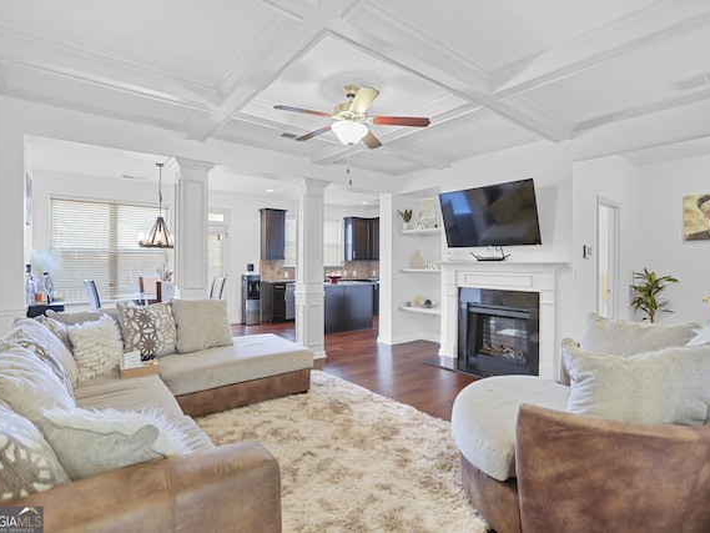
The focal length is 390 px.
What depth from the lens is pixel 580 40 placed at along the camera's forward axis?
2.28m

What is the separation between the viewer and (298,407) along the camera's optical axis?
3218mm

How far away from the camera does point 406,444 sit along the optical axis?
8.38ft

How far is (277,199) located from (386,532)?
24.0ft

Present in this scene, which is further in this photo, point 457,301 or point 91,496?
point 457,301

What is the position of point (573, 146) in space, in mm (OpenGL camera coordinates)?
(2184, 1197, -3837)

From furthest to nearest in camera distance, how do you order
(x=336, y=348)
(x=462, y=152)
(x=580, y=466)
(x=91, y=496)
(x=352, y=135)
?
(x=336, y=348) → (x=462, y=152) → (x=352, y=135) → (x=580, y=466) → (x=91, y=496)

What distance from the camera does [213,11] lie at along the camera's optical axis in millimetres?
2126

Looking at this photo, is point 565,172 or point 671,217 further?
point 671,217

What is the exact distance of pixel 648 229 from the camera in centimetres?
520

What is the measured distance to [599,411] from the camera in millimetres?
1426

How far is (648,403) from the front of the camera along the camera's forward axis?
4.58ft

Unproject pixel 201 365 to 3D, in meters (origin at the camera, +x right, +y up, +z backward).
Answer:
(-1.19, -0.77, -3.05)

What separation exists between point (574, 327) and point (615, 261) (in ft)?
5.17

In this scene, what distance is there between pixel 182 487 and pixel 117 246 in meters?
6.75

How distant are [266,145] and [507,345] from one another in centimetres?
366

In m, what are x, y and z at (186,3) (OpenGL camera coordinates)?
(-0.88, 1.38, -2.06)

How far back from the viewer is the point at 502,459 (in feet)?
5.36

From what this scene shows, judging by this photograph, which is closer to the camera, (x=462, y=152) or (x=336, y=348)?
(x=462, y=152)

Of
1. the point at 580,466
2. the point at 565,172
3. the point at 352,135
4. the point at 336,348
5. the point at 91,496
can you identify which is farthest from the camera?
the point at 336,348

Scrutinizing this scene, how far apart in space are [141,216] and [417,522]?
684 centimetres

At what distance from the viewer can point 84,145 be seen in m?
3.53

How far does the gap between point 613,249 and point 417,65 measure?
3.93m
